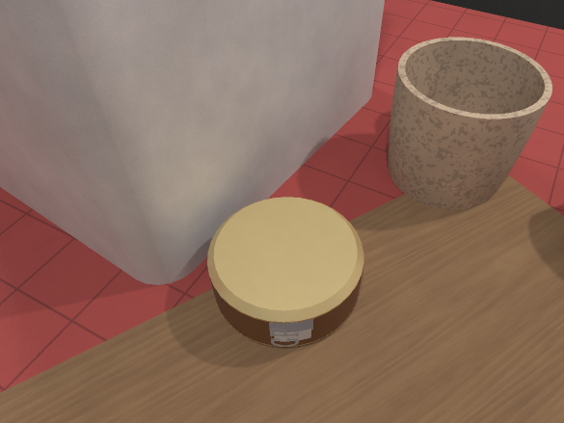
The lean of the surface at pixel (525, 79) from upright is 1°.
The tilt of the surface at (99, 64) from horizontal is 90°.
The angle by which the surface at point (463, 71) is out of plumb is 2°.
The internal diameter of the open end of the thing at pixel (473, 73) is 83 mm.
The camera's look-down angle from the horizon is 47°.
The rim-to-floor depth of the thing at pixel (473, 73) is 76 mm.
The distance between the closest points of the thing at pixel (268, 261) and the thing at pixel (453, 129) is 65 mm.
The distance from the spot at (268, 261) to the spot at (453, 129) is 129 mm.
